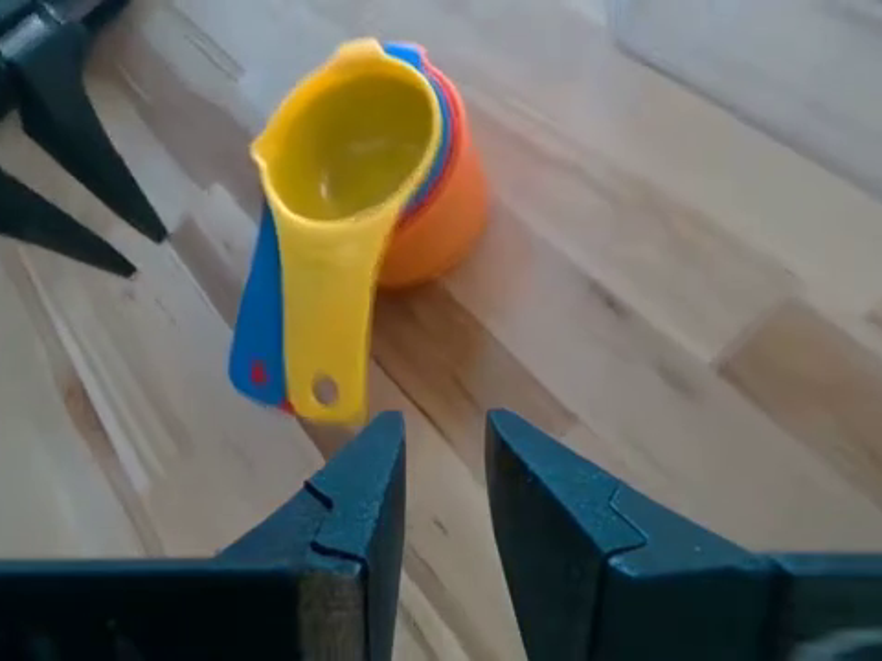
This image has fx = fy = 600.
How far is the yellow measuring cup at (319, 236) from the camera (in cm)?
22.6
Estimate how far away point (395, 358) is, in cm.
25.9
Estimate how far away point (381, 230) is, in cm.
20.3
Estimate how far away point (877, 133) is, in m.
0.21
